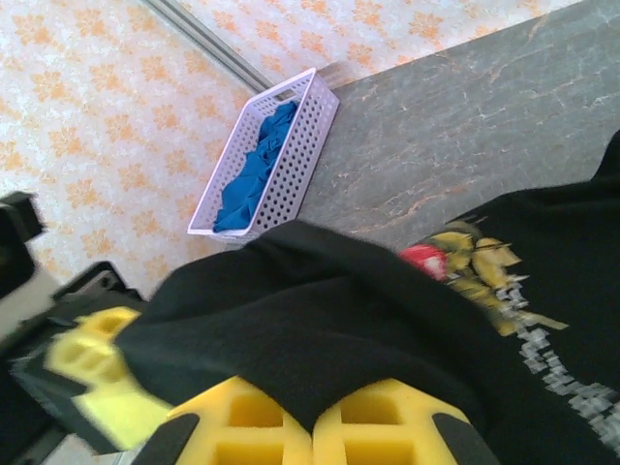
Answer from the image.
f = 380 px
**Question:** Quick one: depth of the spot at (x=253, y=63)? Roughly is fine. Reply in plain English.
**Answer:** The spot at (x=253, y=63) is at a depth of 84 cm.

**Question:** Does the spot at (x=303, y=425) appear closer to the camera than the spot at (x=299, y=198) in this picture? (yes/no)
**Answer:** yes

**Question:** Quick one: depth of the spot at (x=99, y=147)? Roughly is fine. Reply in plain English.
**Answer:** From the viewpoint of this photo, the spot at (x=99, y=147) is 70 cm away.

